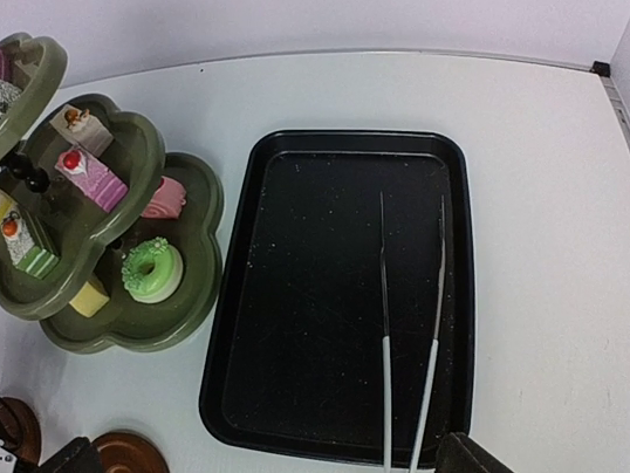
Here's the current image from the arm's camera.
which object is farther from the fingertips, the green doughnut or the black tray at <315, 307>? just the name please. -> The green doughnut.
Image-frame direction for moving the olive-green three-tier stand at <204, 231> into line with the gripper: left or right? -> Right.
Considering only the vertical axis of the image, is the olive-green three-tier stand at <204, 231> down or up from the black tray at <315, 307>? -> Up.
